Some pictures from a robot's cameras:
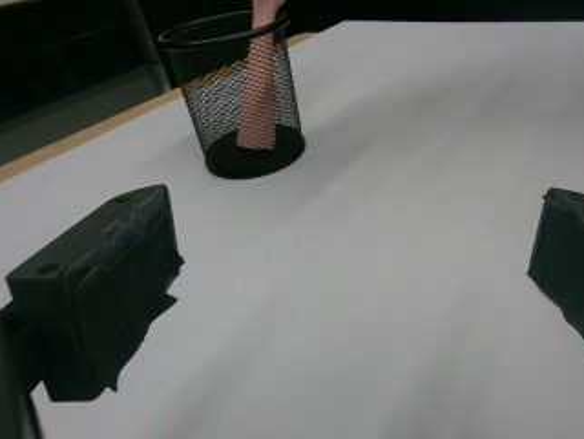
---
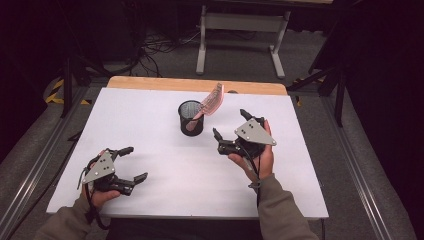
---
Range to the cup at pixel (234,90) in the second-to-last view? about 265 millimeters
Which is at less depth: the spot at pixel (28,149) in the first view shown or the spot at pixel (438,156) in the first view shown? the spot at pixel (438,156) in the first view shown
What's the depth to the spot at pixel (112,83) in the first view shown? about 1760 millimeters
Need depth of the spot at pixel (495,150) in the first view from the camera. about 274 millimeters
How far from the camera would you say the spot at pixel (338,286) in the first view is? about 199 millimeters
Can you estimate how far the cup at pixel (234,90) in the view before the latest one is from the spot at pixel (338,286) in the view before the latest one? about 148 millimeters
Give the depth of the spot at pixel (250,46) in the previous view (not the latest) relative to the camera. about 250 millimeters
